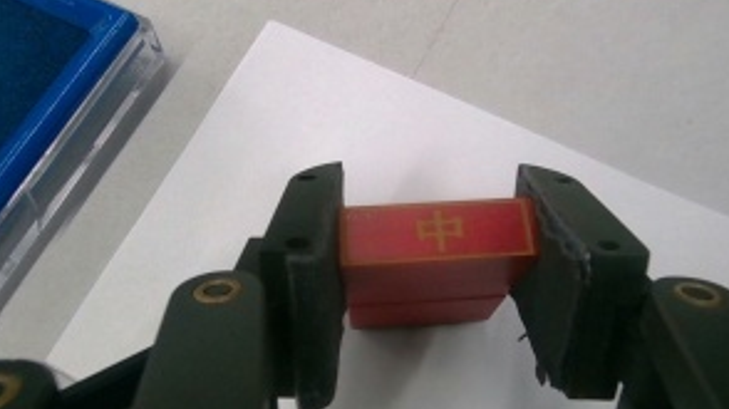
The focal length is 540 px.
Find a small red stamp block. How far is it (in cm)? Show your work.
Pixel: (437, 256)
Opposite edges: (343, 268), (534, 258)
Size in pixels = √((534 − 343)² + (268 − 258)²) = 191 px
Actual size ≈ 3.5 cm
Distance = focal length × actual size / size in pixels = 540 × 3.5 / 191 = 9.9 cm
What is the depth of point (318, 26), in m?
0.150
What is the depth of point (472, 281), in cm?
10.3
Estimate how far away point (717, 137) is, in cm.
14.7
